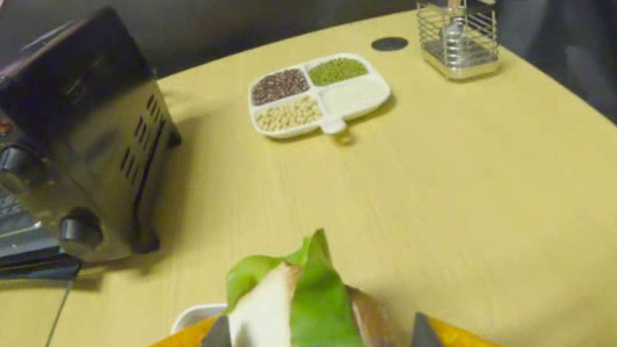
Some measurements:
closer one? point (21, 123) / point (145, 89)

Point (21, 123)

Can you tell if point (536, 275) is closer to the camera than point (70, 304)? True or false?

True

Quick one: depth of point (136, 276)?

0.29 m

